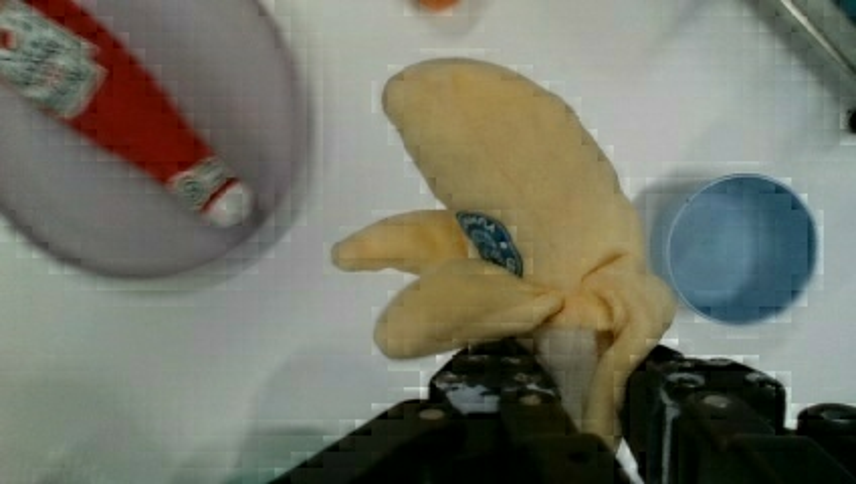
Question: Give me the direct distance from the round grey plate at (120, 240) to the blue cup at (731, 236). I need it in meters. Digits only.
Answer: 0.456

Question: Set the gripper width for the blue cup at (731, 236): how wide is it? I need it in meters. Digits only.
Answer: 0.108

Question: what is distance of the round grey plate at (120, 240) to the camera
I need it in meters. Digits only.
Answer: 0.465

